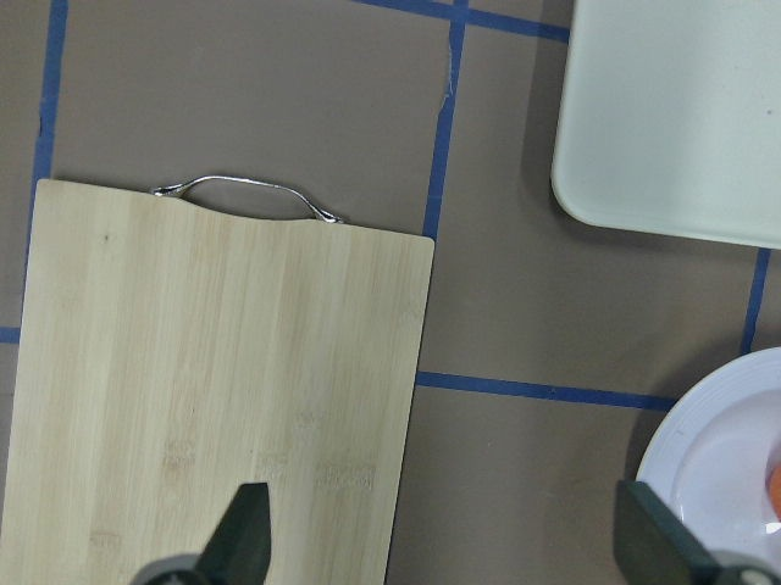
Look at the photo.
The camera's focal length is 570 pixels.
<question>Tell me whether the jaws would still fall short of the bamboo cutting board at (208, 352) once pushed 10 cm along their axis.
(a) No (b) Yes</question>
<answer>b</answer>
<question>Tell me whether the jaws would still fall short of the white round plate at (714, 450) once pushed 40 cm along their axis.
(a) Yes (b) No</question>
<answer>b</answer>
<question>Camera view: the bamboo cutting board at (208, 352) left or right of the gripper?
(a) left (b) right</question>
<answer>a</answer>
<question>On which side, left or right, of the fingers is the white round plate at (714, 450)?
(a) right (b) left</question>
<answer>a</answer>
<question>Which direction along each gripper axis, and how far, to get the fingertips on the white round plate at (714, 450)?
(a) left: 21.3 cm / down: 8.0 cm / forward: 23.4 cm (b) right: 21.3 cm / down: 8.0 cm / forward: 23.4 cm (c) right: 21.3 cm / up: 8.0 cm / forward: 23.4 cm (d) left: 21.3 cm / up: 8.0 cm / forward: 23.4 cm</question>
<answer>b</answer>
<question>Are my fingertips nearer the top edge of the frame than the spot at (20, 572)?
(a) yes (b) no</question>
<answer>a</answer>
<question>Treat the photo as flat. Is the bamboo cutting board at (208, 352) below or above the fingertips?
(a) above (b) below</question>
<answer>a</answer>
